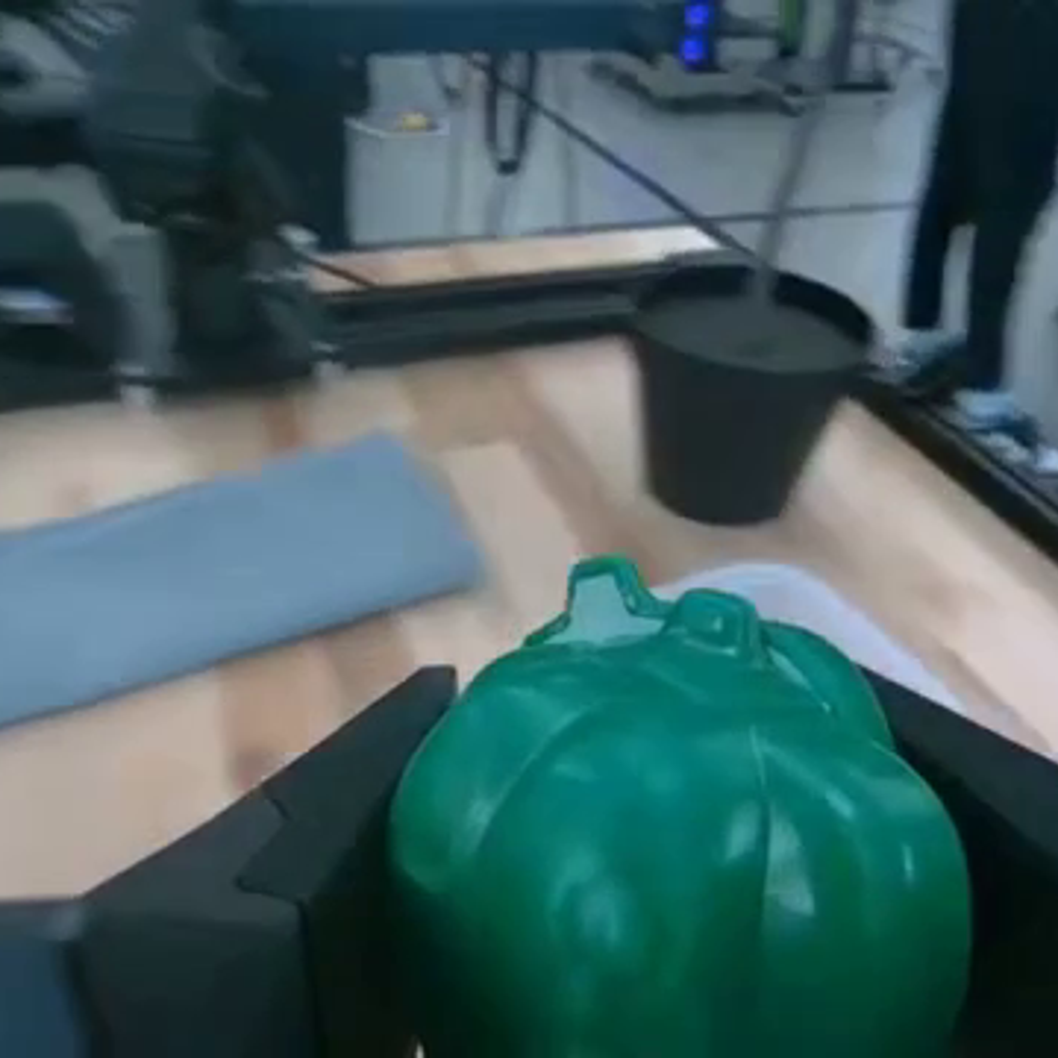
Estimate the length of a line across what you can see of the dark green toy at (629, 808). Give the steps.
Actual span ≈ 4.1 cm
Edge pixels: (395, 808), (938, 808)
Span in the image = 938 − 395 = 543 px
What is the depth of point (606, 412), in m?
0.569
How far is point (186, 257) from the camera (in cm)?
52.2
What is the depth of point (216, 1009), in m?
0.050
